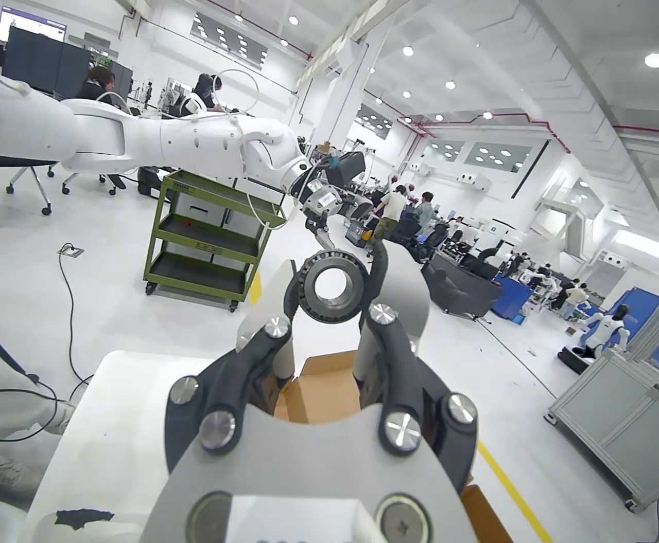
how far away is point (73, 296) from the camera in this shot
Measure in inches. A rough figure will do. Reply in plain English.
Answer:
Seen from the camera, point (73, 296) lies at a depth of 49 inches.
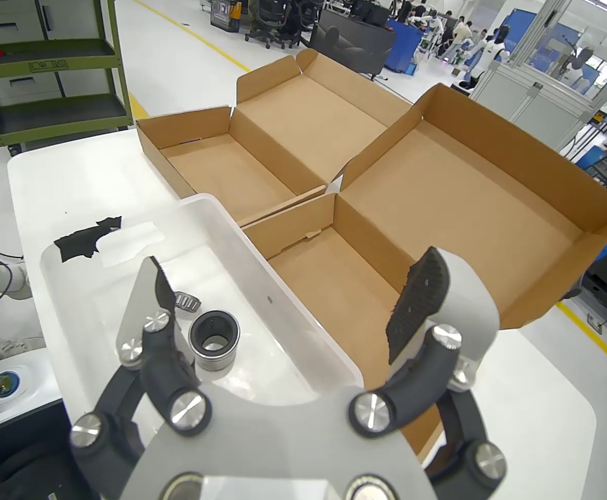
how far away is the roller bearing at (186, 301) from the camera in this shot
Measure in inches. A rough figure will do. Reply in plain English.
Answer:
Seen from the camera, the roller bearing at (186, 301) lies at a depth of 11 inches.
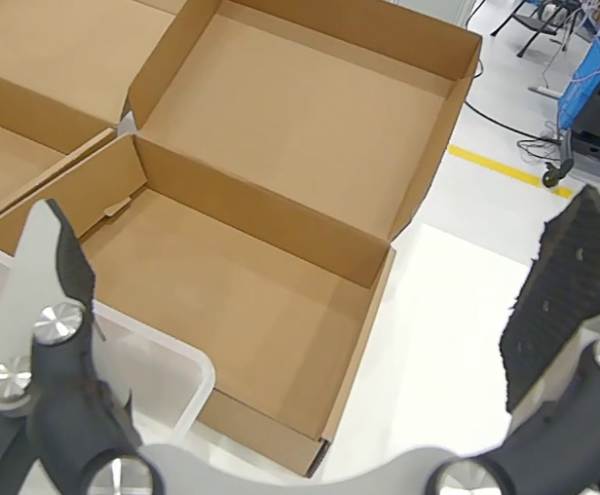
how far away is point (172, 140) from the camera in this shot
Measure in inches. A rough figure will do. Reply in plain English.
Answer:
Seen from the camera, point (172, 140) lies at a depth of 20 inches.
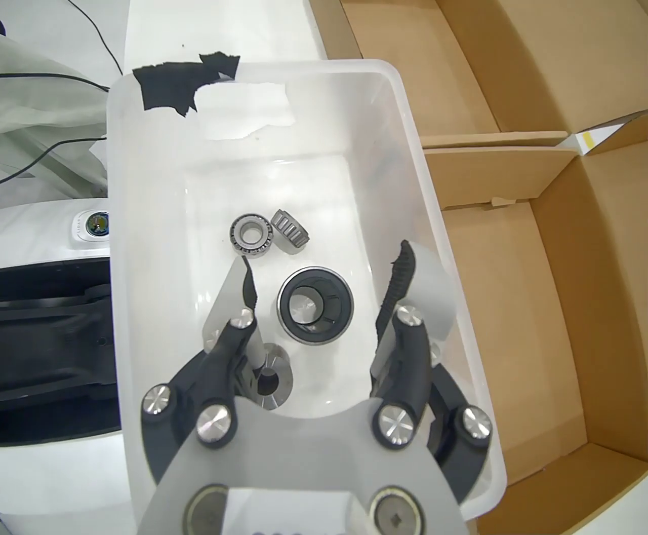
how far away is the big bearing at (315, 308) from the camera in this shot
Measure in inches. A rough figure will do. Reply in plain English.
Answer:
Seen from the camera, the big bearing at (315, 308) lies at a depth of 8 inches.
